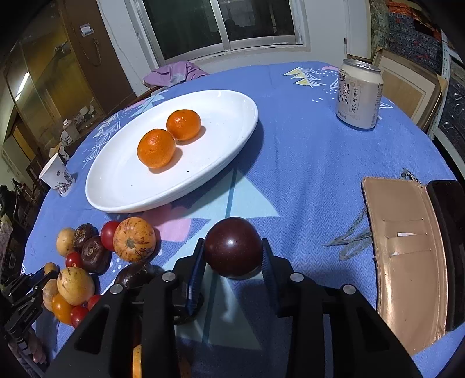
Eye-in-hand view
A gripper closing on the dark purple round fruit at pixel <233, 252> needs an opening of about 36 millimetres.
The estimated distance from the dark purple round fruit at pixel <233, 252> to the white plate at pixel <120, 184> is 194 millimetres.
